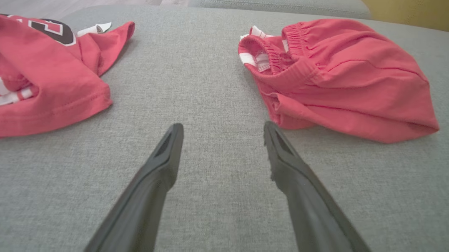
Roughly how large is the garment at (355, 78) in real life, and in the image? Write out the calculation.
Real size ≈ 16.5 cm
Opposite edges: (243, 63), (429, 89)
Size in pixels = √((429 - 243)² + (89 - 63)²) = 188 px
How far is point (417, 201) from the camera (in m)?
0.147
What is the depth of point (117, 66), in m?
0.224
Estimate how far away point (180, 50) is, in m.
0.252
